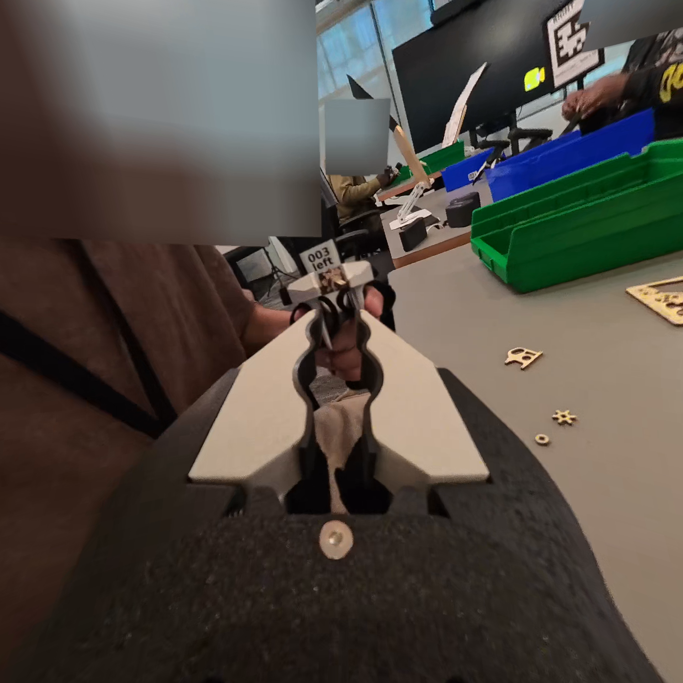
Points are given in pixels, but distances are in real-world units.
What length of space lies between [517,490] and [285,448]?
0.05 meters

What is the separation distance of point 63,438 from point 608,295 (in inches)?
21.44

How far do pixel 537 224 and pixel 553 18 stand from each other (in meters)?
1.79

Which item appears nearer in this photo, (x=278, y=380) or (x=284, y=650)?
(x=284, y=650)

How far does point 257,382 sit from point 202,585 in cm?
5.2

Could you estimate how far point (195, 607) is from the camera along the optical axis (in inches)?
1.66

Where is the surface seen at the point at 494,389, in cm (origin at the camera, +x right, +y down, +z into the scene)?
(15.9, 5.0, 29.7)

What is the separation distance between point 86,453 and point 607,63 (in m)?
5.61

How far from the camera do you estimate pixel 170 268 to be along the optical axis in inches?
10.96

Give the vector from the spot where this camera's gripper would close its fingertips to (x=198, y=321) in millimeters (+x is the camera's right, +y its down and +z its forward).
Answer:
(-150, -6, 151)

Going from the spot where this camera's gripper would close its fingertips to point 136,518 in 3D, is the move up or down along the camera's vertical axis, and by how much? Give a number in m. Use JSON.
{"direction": "down", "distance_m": 0.050}

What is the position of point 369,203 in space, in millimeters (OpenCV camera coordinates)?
(205, -1026, 2133)

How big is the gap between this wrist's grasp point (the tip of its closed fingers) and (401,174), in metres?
2.60

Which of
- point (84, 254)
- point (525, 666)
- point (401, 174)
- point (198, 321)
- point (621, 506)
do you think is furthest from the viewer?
point (401, 174)

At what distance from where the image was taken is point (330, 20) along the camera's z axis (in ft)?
12.54

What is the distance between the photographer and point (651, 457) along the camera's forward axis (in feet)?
0.64

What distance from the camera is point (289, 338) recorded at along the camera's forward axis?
11.0cm

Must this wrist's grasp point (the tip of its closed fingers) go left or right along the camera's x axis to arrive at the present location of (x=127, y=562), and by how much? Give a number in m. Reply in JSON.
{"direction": "left", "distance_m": 0.037}

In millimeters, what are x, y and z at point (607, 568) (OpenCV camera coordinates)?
(148, 126, 160)

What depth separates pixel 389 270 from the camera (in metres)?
1.28

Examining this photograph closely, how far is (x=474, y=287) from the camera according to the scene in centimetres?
51.0

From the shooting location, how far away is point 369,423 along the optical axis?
0.249ft

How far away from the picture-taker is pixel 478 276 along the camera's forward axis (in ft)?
1.76

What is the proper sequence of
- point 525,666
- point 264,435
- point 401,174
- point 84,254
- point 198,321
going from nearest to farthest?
point 525,666 → point 264,435 → point 84,254 → point 198,321 → point 401,174

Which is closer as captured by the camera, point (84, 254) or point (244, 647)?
point (244, 647)

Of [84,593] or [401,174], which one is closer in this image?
[84,593]

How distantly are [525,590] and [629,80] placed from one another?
1524 millimetres
